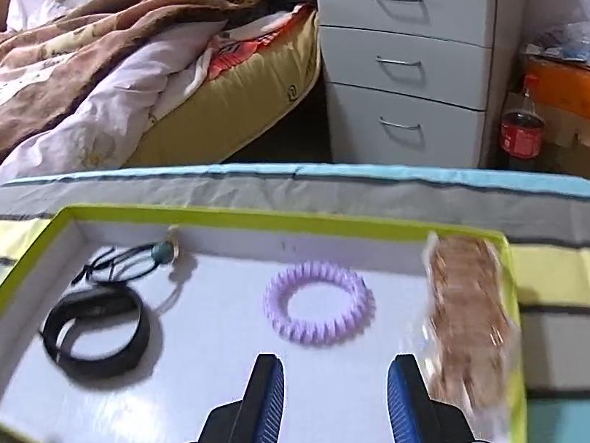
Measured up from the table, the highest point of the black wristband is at 2.0 centimetres.
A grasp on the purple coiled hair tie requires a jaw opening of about 5.4 centimetres.
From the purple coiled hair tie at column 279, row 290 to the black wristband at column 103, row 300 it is 9.9 centimetres.
